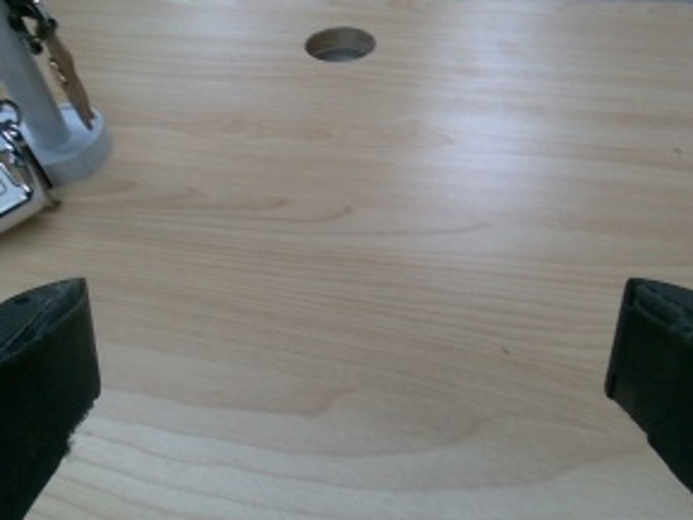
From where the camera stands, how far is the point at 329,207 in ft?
0.853

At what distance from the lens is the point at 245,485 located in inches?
6.82

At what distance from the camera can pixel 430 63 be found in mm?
348

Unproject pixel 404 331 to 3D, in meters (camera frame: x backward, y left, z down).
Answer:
(-0.213, -0.023, 0.029)

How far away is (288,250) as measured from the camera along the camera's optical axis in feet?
0.794

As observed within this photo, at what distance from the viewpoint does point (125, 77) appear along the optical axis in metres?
0.346

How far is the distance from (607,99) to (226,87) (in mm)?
232

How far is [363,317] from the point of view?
0.713 feet

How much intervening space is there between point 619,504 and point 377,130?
211 mm

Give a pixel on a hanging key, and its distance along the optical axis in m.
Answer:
(65, 80), 0.257 m

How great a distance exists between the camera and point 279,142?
29.5cm

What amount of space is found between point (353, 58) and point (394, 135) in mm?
99

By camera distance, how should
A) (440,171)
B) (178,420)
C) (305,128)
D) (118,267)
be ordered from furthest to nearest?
(305,128) > (440,171) > (118,267) > (178,420)

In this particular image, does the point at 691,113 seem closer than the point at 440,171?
No

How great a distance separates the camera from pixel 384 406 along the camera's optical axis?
19.2 cm

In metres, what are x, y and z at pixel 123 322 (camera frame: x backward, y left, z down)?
(-0.216, 0.095, 0.027)

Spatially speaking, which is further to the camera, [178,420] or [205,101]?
[205,101]

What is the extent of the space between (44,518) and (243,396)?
0.251ft
